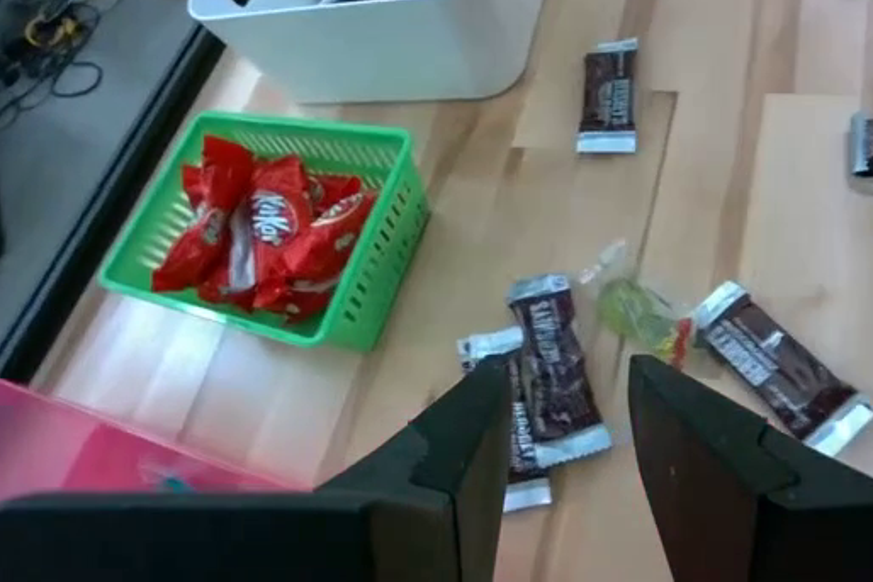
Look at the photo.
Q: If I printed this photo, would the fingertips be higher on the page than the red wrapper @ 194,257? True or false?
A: False.
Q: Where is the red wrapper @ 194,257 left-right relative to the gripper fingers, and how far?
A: Just about 18.1 centimetres left.
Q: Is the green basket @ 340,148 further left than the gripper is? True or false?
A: true
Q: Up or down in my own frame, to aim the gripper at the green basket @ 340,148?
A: It's up.
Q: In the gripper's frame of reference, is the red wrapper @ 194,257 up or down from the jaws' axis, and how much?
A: The gripper should go 3.0 centimetres down.
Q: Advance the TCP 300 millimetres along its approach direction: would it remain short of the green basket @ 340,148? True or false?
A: false
